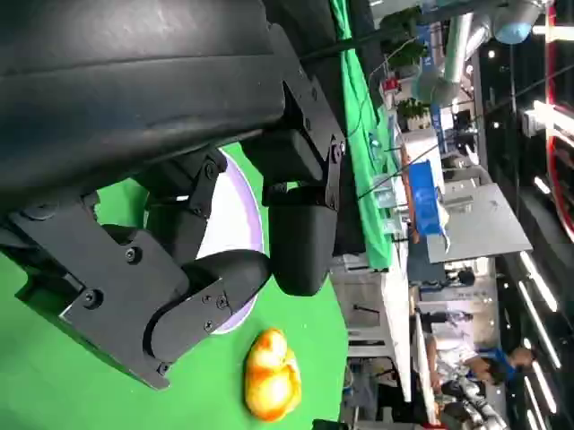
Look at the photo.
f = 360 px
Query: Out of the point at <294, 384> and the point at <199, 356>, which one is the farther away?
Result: point at <294, 384>
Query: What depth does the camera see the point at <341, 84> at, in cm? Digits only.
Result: 85
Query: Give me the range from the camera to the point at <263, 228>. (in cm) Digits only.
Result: 51
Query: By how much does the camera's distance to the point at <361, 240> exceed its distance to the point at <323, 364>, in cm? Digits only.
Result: 41
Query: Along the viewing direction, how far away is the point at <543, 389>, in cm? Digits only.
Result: 367
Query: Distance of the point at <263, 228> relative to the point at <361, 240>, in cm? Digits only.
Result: 63
